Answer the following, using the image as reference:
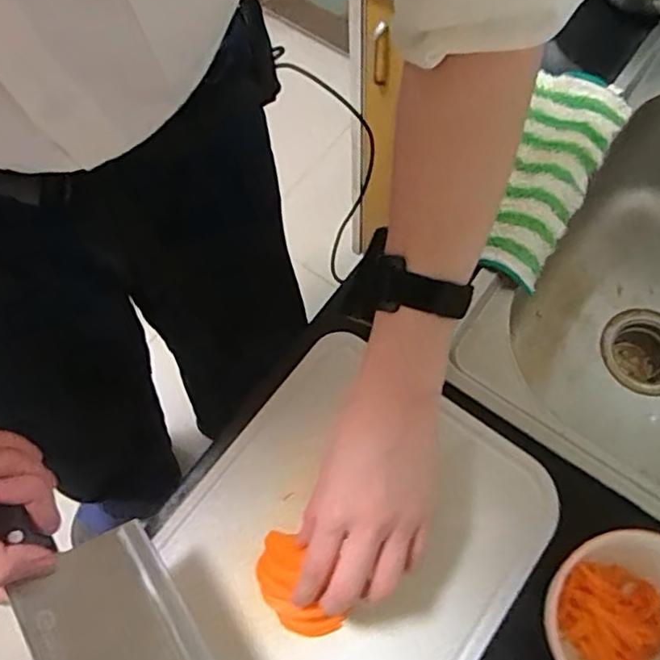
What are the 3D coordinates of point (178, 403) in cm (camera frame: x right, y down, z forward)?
(-27.0, 13.8, 112.4)

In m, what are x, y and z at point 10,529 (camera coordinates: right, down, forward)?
(-0.178, 0.114, 0.352)

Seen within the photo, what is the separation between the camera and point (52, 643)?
1.102 ft

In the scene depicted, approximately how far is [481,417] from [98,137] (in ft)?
1.105

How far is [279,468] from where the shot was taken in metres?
0.470

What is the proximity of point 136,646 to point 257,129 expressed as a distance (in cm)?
42.3

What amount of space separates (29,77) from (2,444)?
21.2cm

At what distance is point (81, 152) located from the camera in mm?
328

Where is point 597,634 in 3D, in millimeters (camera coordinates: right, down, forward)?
(188, 213, 397)

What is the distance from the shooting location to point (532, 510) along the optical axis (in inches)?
17.61

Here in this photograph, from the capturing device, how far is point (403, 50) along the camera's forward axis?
1.124 feet

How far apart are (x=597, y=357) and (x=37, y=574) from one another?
2.035 ft

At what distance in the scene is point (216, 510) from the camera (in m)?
0.464

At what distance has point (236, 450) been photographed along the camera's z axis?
480 mm

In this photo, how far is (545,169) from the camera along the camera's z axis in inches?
21.97

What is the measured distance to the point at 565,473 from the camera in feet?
1.501

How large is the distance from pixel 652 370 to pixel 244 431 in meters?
0.547

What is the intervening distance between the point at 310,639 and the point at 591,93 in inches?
22.41

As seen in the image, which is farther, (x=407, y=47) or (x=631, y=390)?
(x=631, y=390)
